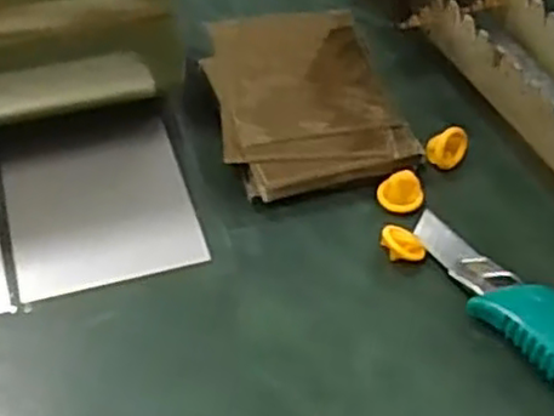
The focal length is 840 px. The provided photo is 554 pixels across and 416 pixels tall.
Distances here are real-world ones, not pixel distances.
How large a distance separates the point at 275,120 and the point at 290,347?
4.79 inches

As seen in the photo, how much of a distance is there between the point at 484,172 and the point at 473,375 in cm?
11.9

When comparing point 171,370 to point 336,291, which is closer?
point 171,370

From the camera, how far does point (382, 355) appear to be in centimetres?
32.6

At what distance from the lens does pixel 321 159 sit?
38.6 centimetres

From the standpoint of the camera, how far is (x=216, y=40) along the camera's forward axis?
0.447m

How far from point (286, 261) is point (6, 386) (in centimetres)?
12.4

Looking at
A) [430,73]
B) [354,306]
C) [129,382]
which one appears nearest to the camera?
[129,382]

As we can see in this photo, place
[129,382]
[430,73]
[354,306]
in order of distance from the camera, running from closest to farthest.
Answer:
[129,382]
[354,306]
[430,73]

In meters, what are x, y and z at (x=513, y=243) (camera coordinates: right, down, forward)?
(0.106, 0.016, 0.377)

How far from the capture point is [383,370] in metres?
0.321

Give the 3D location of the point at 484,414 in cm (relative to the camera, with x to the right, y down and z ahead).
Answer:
(7.6, 7.5, 30.6)

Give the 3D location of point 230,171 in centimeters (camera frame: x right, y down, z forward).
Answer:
(-2.2, -1.7, 39.5)

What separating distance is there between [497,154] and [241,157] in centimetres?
12.8

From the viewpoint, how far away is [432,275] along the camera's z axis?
35.8 cm

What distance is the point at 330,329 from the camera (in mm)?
336

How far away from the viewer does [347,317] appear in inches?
13.44

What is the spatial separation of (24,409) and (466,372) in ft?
0.537

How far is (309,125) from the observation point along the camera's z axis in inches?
15.71

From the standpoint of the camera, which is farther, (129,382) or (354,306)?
(354,306)

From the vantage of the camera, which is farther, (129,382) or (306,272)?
(306,272)

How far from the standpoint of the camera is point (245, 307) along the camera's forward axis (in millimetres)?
342

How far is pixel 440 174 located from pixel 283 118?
3.15 inches
